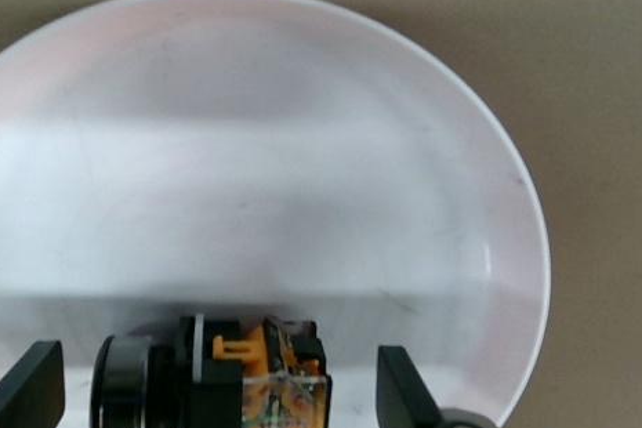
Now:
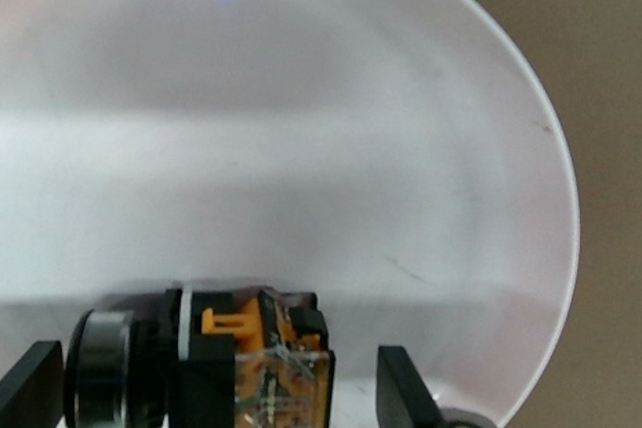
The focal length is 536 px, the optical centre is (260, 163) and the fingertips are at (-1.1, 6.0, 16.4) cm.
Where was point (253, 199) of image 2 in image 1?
[256, 226]
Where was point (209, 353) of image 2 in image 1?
[219, 376]
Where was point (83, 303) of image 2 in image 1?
[99, 315]
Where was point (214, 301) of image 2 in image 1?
[224, 328]
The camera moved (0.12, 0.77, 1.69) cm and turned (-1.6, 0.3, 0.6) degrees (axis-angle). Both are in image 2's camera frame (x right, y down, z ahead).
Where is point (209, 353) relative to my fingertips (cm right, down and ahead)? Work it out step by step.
In image 1: (219, 376)
Lens distortion: small, but the parallax is too slight for a reliable depth
Estimated depth ≈ 13.2 cm
Right of the camera = (x − centre x) × depth / focal length = (209 − 260) × 13.2 / 536 = -1.3 cm
Down from the camera = (y − centre y) × depth / focal length = (353 − 163) × 13.2 / 536 = 4.7 cm
Offset = (right, down, depth) − fingertips = (-1.3, 4.7, 13.2) − (-1.1, 6.0, 16.4) = (-0.2, -1.3, -3.2) cm
Would closing now pinch that exact spot? maybe
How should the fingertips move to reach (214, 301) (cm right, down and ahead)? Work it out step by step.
In image 1: (224, 328)
Lens distortion: small
With the camera's turn undone = (224, 328) rotated by (1.6, -0.3, -0.6) degrees = (223, 312)
Shift in y = 312 − 301 = 11 px
Pixels from centre = 312 − 163 = 149 px
Depth = (focal length × move down − pixels from centre × move ahead) / shift = (536 × 0.77 − 149 × 1.69) / 11 = (412.72 − 251.81) / 11 = 160.91 / 11 = 14.6 cm
Right of the camera = (x − centre x) × depth / focal length = (214 − 260) × 14.6 / 536 = -1.3 cm
Down from the camera = (y − centre y) × depth / focal length = (301 − 163) × 14.6 / 536 = 3.8 cm
Offset = (right, down, depth) − fingertips = (-1.3, 3.8, 14.6) − (-1.1, 6.0, 16.4) = (-0.2, -2.2, -1.8) cm
Would closing now pinch that exact spot? no
